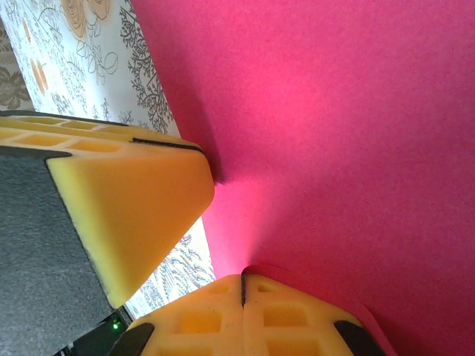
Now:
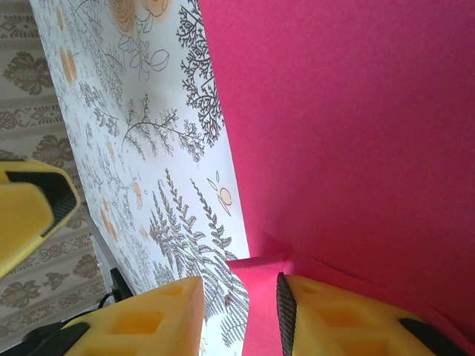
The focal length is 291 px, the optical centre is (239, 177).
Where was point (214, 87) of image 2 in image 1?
[156, 85]
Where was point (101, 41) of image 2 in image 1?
[62, 49]
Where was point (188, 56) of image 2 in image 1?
[133, 56]
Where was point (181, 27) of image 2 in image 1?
[123, 27]
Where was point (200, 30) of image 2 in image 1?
[138, 29]
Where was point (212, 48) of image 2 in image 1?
[152, 48]
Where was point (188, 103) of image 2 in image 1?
[139, 103]
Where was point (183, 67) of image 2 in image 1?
[130, 68]
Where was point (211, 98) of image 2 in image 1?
[156, 96]
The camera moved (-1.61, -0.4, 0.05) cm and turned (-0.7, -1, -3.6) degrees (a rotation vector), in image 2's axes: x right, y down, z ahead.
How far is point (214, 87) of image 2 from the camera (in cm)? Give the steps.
In image 1: (156, 85)
Lens distortion: small
Corrected for the turn = (156, 85) rotated by (0.7, 1, 3.6) degrees = (167, 77)
Disparity in x = 167 - 214 = -47 px
Pixels from centre = 167 - 239 = -72 px
Depth = (focal length * move right - pixels from centre * move ahead) / disparity = (291 * (-1.61) - (-72) * 0.05) / (-47) = (-468.51 - (-3.6)) / (-47) = -464.91 / (-47) = 9.9 cm
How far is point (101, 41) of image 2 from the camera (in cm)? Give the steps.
In image 1: (62, 49)
Lens distortion: small
Corrected for the turn = (62, 49) rotated by (0.7, 1, 3.6) degrees = (76, 35)
Disparity in x = 76 - 101 = -25 px
Pixels from centre = 76 - 239 = -163 px
Depth = (focal length * move right - pixels from centre * move ahead) / disparity = (291 * (-1.61) - (-163) * 0.05) / (-25) = (-468.51 - (-8.15)) / (-25) = -460.36 / (-25) = 18.4 cm
